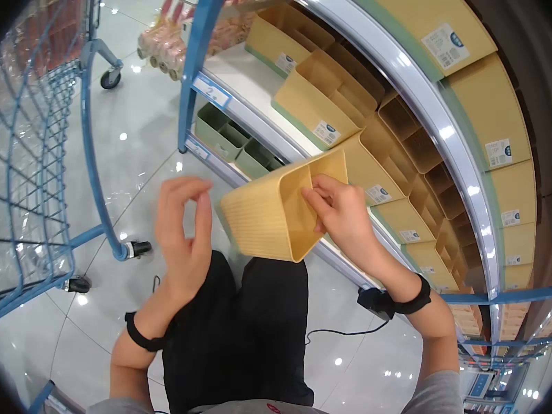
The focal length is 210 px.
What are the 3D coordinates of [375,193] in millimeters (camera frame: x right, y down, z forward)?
(202, -28, 401)

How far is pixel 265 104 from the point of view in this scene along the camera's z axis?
389mm

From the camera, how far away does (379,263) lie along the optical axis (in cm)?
20.7

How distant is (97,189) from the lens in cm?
35.5

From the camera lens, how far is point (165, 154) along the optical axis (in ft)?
2.25

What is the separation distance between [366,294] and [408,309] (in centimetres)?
6.9

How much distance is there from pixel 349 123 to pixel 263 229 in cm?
24.5

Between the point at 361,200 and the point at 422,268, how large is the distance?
0.49 m

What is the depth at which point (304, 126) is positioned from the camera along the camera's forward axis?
0.40m

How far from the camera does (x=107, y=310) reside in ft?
1.55

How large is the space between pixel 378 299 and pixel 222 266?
16.50 inches

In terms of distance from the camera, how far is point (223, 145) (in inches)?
22.25

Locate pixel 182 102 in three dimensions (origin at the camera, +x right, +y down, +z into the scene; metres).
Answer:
(-0.226, -0.250, 0.430)

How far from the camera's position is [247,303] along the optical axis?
45.1 cm

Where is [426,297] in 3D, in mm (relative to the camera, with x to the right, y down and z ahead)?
(193, 117, 204)

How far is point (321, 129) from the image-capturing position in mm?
377

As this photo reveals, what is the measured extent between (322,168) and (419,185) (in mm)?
270

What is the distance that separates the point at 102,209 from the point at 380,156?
0.63 m
